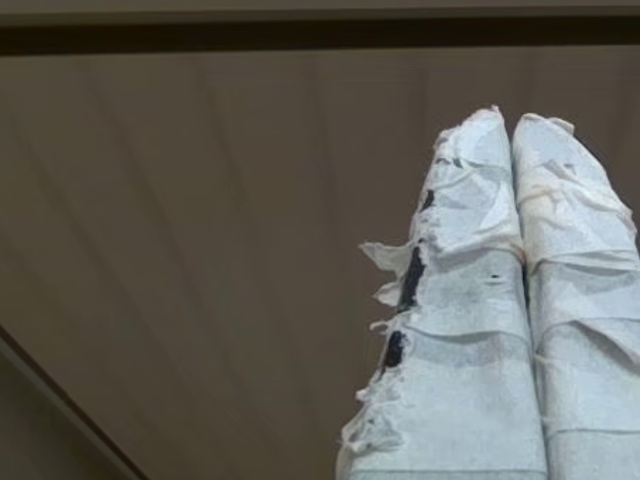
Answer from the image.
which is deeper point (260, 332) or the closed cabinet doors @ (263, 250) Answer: It's point (260, 332).
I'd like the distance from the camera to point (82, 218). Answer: It's about 50.5 centimeters away.
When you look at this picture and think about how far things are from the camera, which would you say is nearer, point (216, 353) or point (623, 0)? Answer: Looks like point (623, 0).
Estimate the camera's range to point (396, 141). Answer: Somewhere near 42.8 centimeters.
